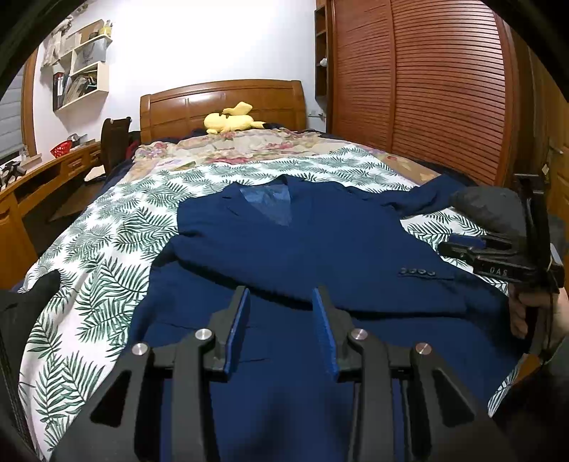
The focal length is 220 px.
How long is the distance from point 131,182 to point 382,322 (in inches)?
41.09

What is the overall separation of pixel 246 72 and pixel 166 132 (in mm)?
871

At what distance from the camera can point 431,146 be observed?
2.602 ft

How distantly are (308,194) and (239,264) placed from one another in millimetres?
296

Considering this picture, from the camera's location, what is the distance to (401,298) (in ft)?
0.781

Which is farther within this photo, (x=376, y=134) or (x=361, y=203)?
(x=376, y=134)

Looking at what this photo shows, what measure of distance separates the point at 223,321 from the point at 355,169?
790mm

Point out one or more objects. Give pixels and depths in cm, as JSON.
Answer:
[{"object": "yellow plush toy", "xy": [231, 121], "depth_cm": 146.9}, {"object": "wooden headboard", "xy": [221, 103], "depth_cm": 151.4}, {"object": "navy blue suit jacket", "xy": [302, 249], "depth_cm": 35.6}, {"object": "leaf-print bedspread", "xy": [107, 256], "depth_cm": 31.0}]

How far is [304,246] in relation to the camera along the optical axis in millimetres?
361

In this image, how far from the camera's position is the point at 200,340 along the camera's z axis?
70 millimetres

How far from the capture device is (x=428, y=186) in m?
0.581

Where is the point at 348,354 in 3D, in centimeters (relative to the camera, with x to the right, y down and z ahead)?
(2.4, 4.3, 6.9)

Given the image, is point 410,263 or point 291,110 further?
point 291,110

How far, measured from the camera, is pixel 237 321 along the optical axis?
0.281 feet

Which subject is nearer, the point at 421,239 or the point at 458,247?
the point at 458,247

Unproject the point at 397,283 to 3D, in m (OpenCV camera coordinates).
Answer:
(0.155, 0.064, 0.262)

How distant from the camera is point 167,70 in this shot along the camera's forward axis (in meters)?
1.267

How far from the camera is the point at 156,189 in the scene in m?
0.571
